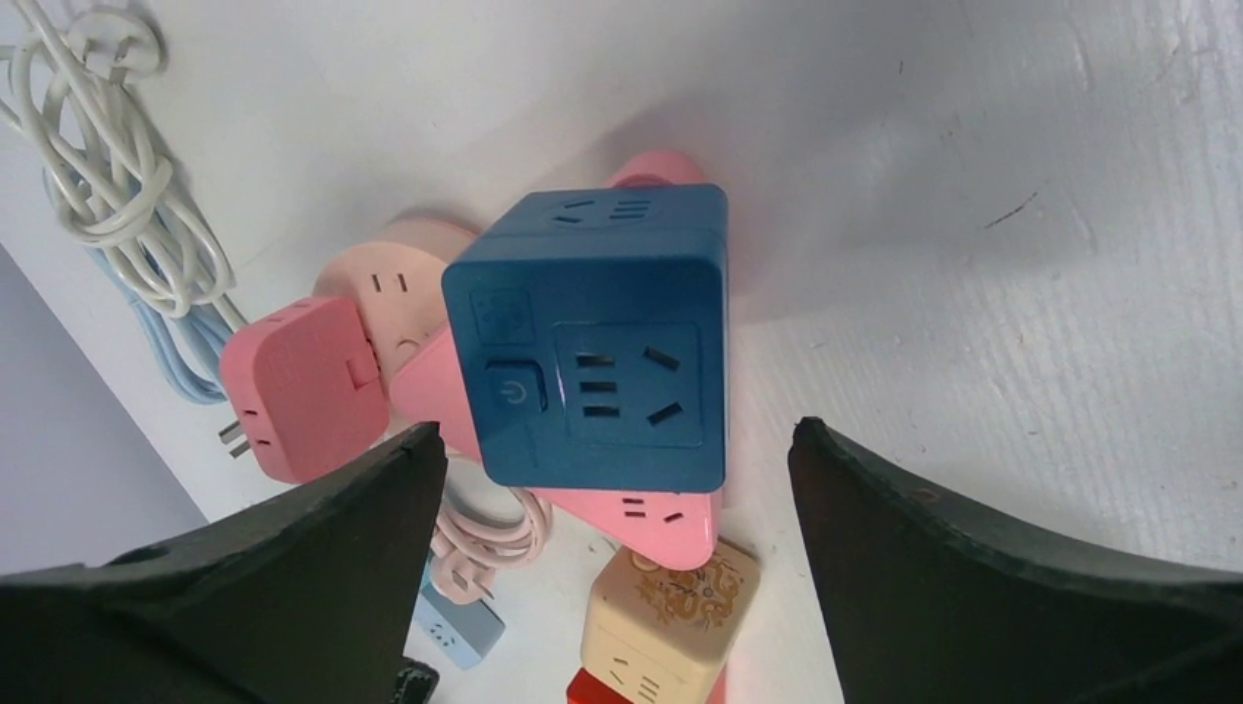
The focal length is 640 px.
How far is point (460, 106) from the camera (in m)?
0.239
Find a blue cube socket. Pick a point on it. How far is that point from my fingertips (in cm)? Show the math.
Where the fingertips would meet: pixel (616, 434), depth ≈ 14.9 cm
Blue cube socket: pixel (588, 286), depth ≈ 13.6 cm
Ahead = object depth - fingertip depth = 13.6 - 14.9 = -1.3 cm
Right of the fingertips ≈ -0.6 cm
Down from the fingertips ≈ -3.3 cm
Straight-line distance = sqrt(ahead^2 + right^2 + down^2) = sqrt((-1.3)^2 + (-0.6)^2 + (-3.3)^2) = 3.6 cm
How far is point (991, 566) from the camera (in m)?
0.069
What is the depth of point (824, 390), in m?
0.214
